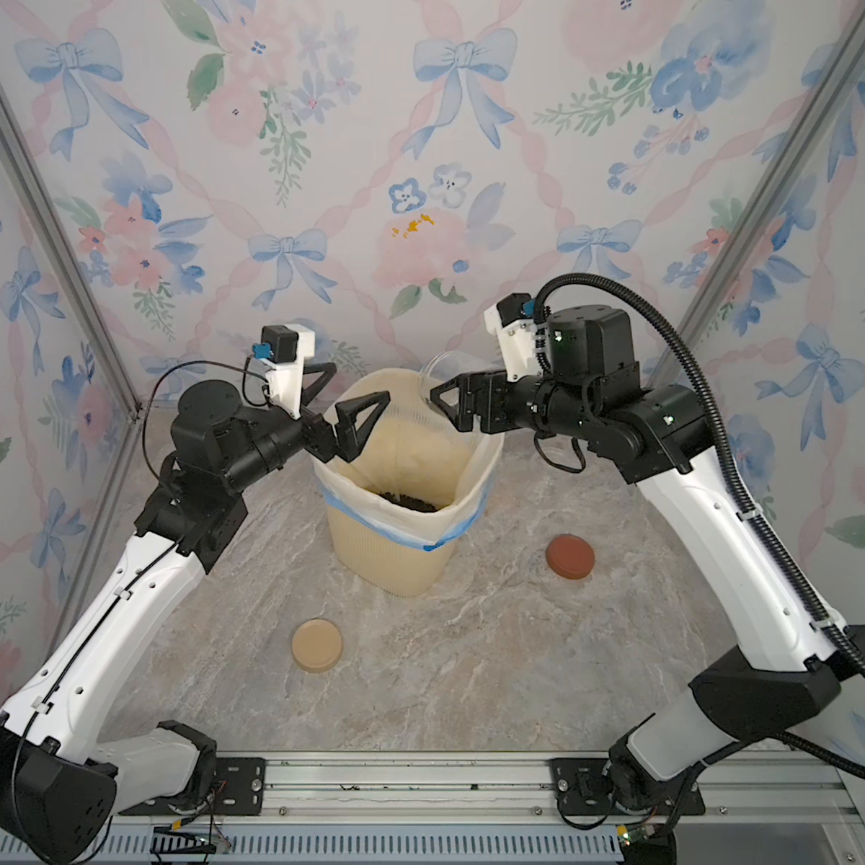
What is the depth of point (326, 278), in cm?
103.0
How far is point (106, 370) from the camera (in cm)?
114.8
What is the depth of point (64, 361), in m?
1.006
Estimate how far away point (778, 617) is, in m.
0.416
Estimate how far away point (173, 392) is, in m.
1.253
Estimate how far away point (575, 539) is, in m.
1.008
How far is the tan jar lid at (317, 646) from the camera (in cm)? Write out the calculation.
Physical span: about 8.5 cm
Edges: (317, 619), (317, 674)
Span in the image = 674 - 619 = 55 px
Focal length: about 540 px
Depth = focal length * physical span / span in the image = 540 * 8.5 / 55 = 83.5 cm
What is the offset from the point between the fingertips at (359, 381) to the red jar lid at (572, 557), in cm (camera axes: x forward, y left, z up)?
34.1, -38.8, -26.9
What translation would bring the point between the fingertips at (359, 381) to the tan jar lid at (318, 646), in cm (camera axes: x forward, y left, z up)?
23.7, 6.6, -39.4
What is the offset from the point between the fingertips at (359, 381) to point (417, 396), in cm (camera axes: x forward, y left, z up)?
6.8, -7.6, -0.9
